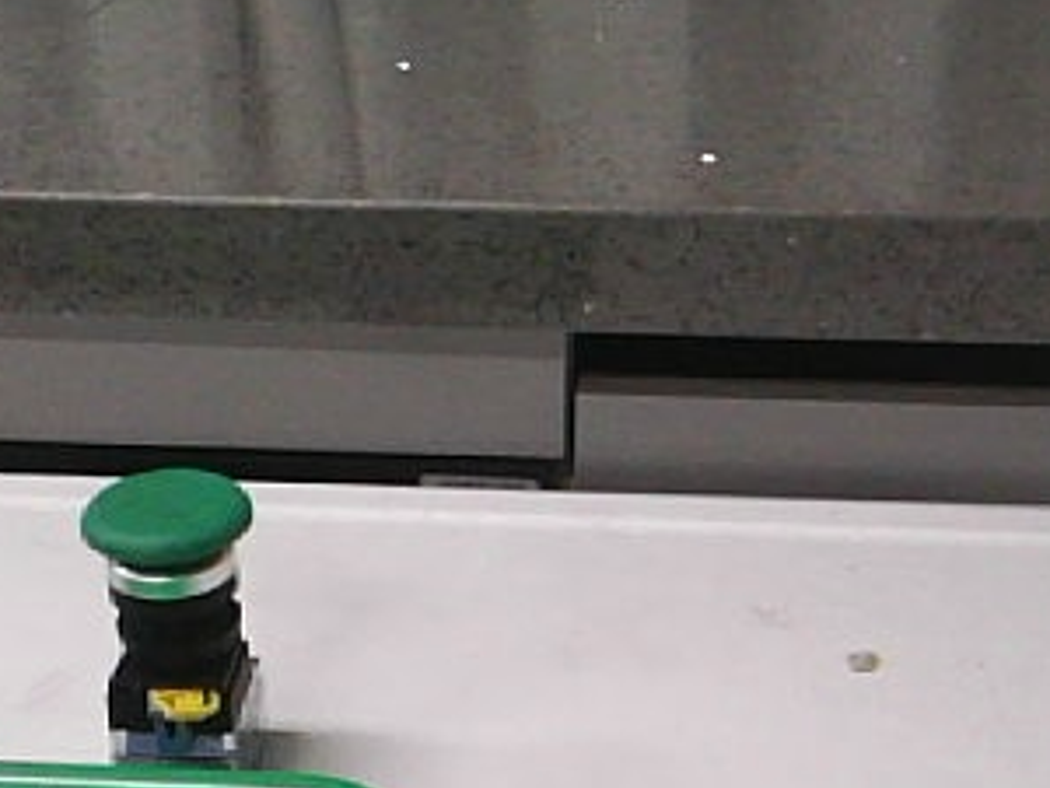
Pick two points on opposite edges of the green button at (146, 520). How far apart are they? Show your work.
True size ≈ 3.7 cm
Endpoints: (82, 520), (250, 520)
Apparent size = 250 - 82 = 168 px
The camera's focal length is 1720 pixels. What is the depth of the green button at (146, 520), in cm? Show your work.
Depth = focal length * true size / apparent size = 1720 * 3.7 / 168 = 37.9 cm
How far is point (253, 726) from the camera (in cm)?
42.2
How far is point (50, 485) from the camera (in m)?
0.565
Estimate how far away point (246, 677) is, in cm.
41.1
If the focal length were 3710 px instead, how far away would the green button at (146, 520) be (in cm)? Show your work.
Depth = focal length * true size / apparent size = 3710 * 3.7 / 168 = 81.7 cm
